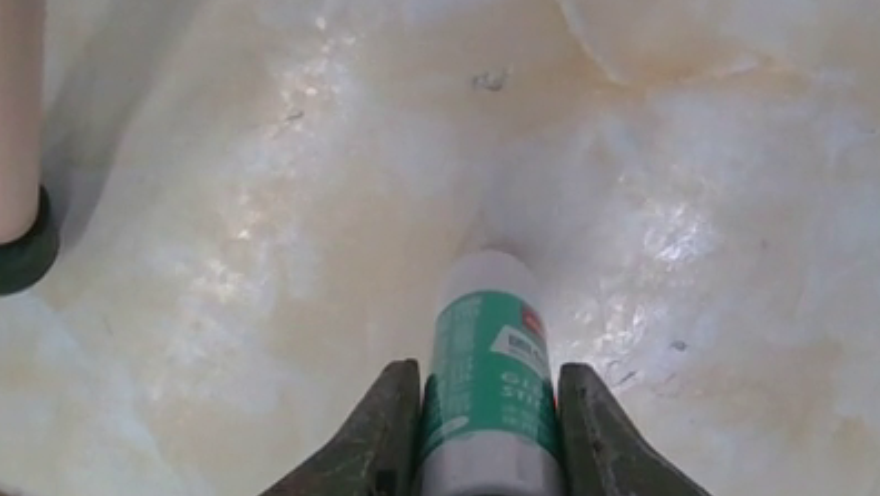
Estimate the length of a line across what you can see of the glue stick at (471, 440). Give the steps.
True size ~ 1.5 cm
Edge pixels: (418, 440), (558, 440)
Size in the image = 558 - 418 = 140 px
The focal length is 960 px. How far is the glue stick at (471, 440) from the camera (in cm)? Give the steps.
Distance = focal length * true size / size in the image = 960 * 1.5 / 140 = 10.3 cm
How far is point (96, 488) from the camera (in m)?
0.199
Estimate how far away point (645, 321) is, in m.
0.195
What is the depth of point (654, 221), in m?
0.189
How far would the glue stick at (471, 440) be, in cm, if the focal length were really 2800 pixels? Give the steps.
Distance = focal length * true size / size in the image = 2800 * 1.5 / 140 = 30.0 cm
